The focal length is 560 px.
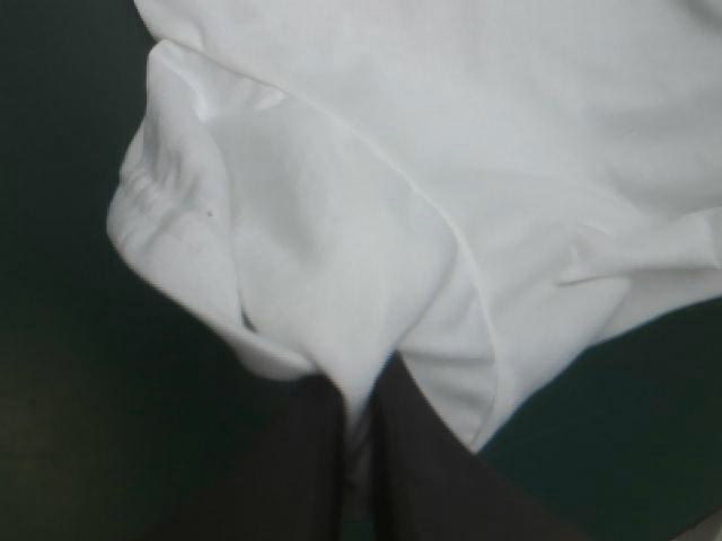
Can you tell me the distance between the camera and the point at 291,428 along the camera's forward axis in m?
0.08

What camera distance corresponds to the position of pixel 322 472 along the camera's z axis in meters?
0.07

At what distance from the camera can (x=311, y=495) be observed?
6.7 centimetres

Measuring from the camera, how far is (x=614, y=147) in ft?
0.74

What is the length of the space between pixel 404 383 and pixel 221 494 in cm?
4.0

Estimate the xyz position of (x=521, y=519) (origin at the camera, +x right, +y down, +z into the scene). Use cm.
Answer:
(1.8, 3.0, 6.2)

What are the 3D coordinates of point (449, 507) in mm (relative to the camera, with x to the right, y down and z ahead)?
(11, 30, 64)

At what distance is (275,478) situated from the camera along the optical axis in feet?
0.23

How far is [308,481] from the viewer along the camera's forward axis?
0.07m

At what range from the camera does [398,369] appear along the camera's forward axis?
0.10 m

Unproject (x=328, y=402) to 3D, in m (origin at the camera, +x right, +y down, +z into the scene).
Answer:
(-0.005, 0.026, 0.092)

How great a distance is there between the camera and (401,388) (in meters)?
0.10

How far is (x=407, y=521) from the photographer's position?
61 millimetres
